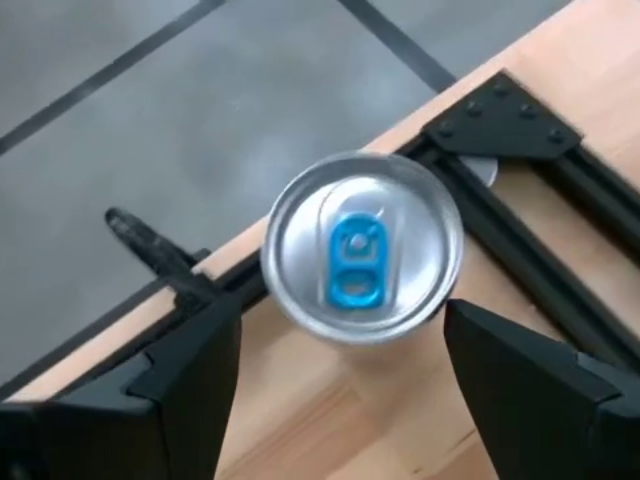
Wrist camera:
Operator: tcp to the canned beverage located at (363,242) along the approach axis, how far
[millimeters] Roughly is fine.
Robot: approximately 10 millimetres
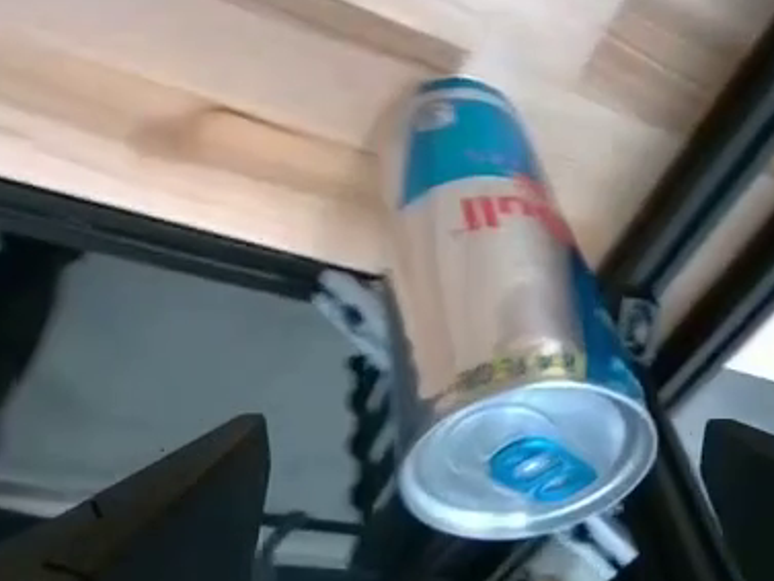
Operator: tcp to the canned beverage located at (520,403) along the approach axis, how far
[millimeters] Roughly is fine.
Robot: approximately 22 millimetres
